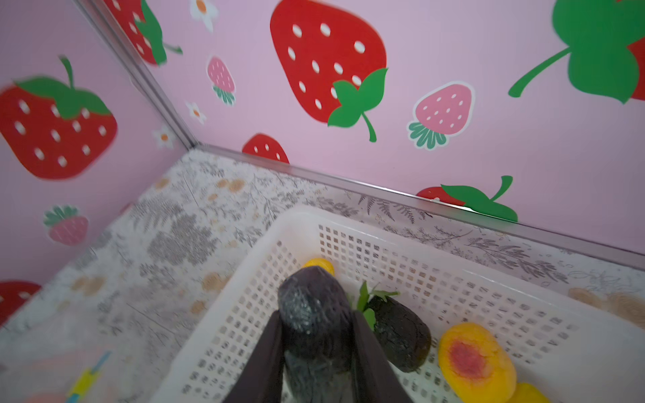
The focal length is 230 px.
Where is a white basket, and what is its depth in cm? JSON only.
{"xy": [576, 350], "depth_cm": 19.4}
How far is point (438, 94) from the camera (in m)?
0.288
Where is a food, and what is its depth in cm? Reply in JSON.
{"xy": [478, 368], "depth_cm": 19.9}
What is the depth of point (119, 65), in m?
0.517
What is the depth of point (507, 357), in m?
0.202
